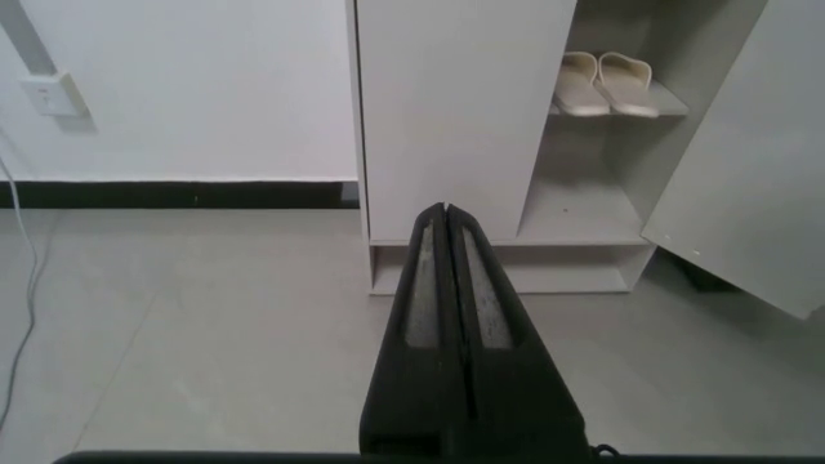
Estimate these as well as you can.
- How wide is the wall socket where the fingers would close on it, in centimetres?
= 8.8
